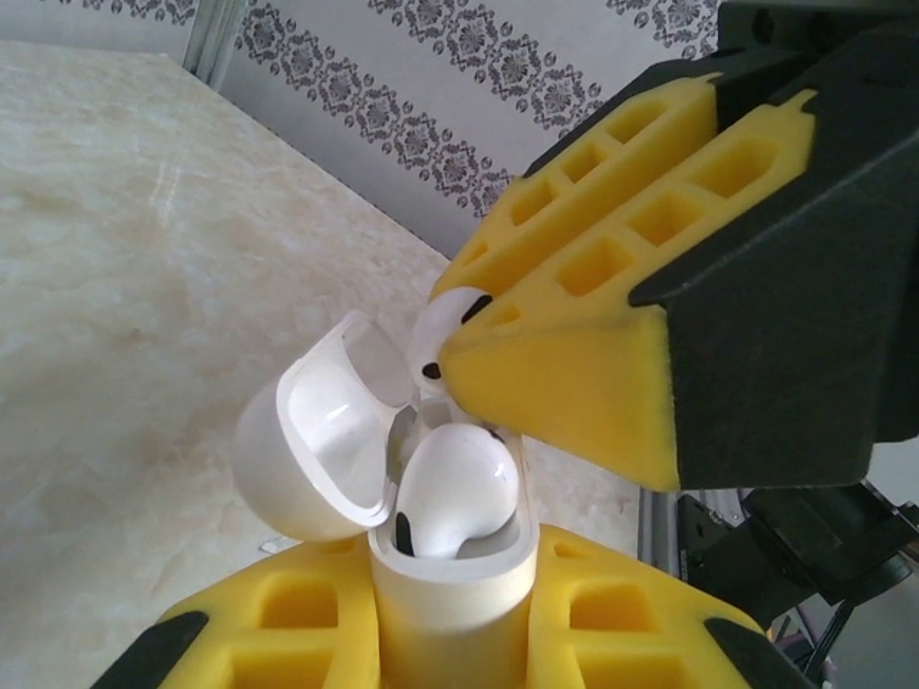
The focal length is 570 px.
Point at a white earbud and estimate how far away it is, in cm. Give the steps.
Position in the image: (457, 305)
Endpoints: (415, 383), (465, 288)
Span in pixels = √((465 - 415)² + (383 - 288)²) = 107 px
Real span ≈ 2.0 cm
Distance = focal length × real span / span in pixels = 570 × 2.0 / 107 = 10.7 cm
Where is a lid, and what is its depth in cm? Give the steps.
Position in the image: (313, 431)
Endpoints: (280, 377), (391, 504)
Span in pixels = √((391 - 280)² + (504 - 377)²) = 169 px
Real span ≈ 2.1 cm
Distance = focal length × real span / span in pixels = 570 × 2.1 / 169 = 7.1 cm
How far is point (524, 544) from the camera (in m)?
0.07
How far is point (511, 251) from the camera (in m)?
0.10
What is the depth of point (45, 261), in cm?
33.8
